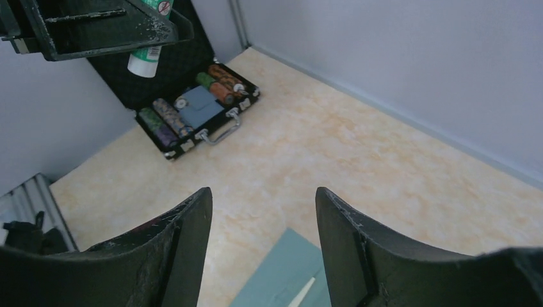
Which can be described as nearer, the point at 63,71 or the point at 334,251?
the point at 334,251

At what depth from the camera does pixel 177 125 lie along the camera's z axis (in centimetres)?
69.4

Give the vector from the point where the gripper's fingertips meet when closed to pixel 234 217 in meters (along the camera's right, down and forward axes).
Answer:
(-0.072, 0.107, 0.419)

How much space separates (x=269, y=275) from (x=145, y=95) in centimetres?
59.1

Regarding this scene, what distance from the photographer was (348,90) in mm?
733

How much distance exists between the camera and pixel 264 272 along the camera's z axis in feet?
1.619

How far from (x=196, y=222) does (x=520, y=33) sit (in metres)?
0.542

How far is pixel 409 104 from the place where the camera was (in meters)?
0.639

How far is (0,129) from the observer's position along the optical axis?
62.7 cm

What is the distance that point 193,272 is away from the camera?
0.111 metres

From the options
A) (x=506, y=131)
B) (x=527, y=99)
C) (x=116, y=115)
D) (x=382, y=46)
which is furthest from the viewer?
(x=116, y=115)

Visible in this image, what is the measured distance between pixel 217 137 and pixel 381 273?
66.5 centimetres

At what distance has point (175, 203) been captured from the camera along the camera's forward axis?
61.2 centimetres

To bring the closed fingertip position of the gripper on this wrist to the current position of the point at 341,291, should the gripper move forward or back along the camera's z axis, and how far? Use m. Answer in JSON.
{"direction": "back", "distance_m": 0.049}

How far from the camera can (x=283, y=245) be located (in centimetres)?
51.8

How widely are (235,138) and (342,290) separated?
0.616 m

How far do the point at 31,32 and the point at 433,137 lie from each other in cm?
68.5

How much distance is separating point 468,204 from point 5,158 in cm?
102.3

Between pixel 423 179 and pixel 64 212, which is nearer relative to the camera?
pixel 423 179

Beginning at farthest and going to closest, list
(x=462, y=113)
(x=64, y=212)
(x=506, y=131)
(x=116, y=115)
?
(x=116, y=115)
(x=64, y=212)
(x=462, y=113)
(x=506, y=131)

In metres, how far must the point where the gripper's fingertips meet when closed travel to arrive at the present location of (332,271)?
0.054

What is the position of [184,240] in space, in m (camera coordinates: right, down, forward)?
(-0.031, 0.030, 0.097)

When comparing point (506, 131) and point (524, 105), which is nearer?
point (524, 105)

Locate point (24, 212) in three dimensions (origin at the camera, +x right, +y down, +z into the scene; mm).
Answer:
(-593, 137, 657)

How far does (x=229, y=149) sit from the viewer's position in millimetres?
677

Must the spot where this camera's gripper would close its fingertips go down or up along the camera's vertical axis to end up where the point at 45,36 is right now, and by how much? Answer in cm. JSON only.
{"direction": "up", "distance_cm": 9.6}

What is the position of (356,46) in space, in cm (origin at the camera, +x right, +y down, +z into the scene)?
(20.0, -25.6, 64.5)
